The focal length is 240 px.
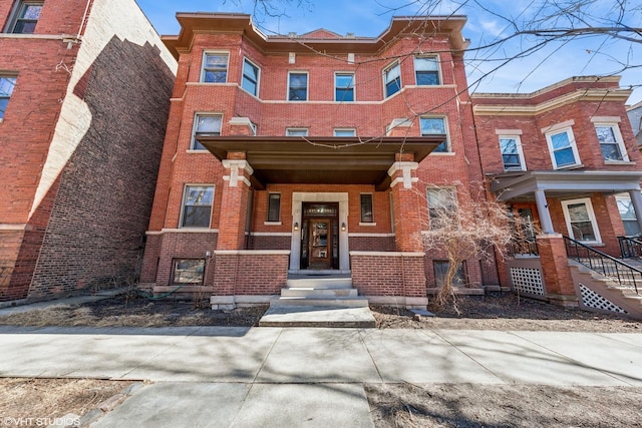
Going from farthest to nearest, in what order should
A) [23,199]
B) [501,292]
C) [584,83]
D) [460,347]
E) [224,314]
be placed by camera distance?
[584,83] > [501,292] > [23,199] > [224,314] > [460,347]

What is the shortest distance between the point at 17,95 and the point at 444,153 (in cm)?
1439

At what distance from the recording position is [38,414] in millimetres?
2285

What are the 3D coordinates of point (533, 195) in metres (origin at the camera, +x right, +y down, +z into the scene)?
(8.46, -0.72, 9.38)

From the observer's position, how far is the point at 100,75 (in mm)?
8562

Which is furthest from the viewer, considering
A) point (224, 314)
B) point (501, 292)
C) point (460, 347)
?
point (501, 292)

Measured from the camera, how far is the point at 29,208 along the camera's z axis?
6.59 m

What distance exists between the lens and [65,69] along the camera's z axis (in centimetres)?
758

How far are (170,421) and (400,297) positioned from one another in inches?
209

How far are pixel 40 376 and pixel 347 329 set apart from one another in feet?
14.4

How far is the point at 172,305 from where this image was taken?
6660 mm

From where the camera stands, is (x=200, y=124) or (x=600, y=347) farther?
(x=200, y=124)

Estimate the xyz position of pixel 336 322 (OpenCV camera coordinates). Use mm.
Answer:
(318, 2213, 4805)

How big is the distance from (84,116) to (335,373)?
10920 millimetres

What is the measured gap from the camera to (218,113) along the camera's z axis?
9320 mm

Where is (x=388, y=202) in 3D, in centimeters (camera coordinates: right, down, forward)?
(266, -43, 924)

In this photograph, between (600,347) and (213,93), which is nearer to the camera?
(600,347)

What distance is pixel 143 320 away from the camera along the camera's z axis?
5188mm

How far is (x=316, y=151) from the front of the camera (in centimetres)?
652

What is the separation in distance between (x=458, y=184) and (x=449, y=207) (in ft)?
3.10

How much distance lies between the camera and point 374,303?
6148 mm

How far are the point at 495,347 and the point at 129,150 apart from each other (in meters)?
13.4

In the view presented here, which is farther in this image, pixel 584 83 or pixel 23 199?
pixel 584 83
